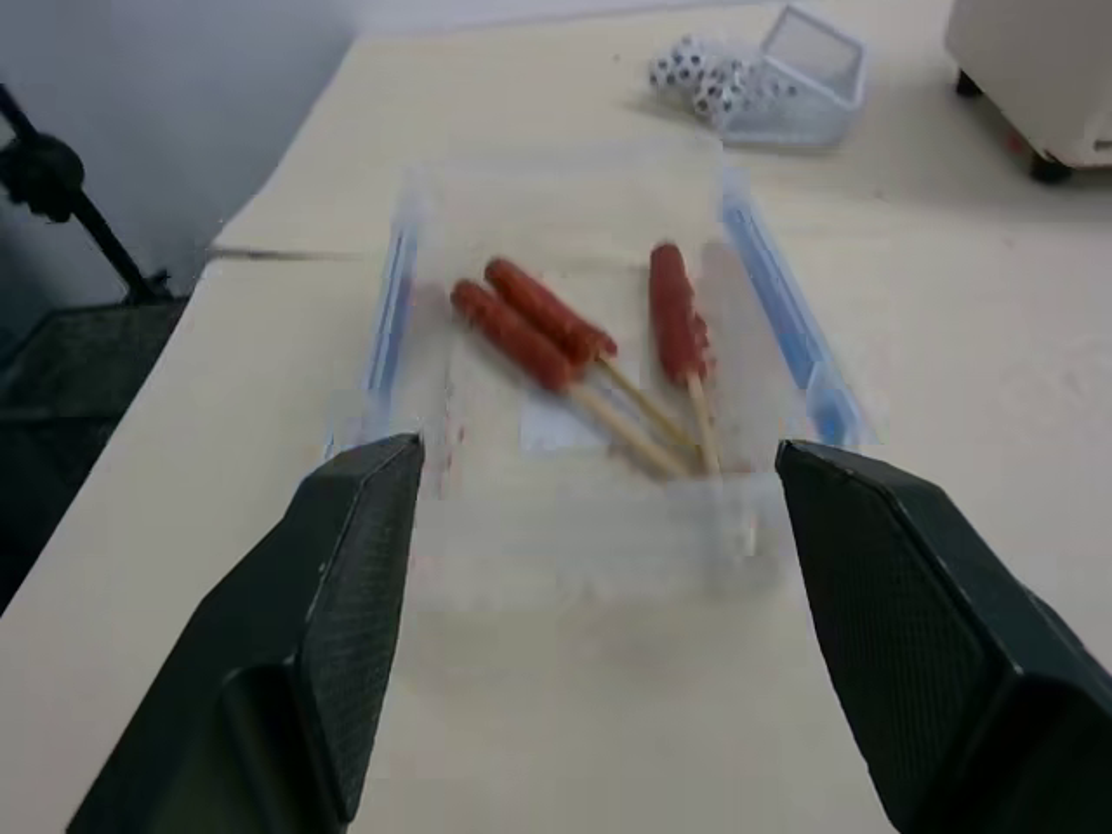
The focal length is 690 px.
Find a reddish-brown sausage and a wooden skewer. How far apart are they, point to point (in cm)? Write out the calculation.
Reddish-brown sausage: pixel (678, 325), depth ~ 27.0 cm
Wooden skewer: pixel (593, 403), depth ~ 25.9 cm
Gap across the image ~ 4.6 cm
Depth gap = 27.0 - 25.9 = 1.1 cm
Distance = sqrt(gap across the image**2 + depth gap**2) = sqrt(4.6**2 + 1.1**2) = 4.7 cm
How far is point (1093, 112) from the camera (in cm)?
30.8
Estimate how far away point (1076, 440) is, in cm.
22.0
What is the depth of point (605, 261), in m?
0.320
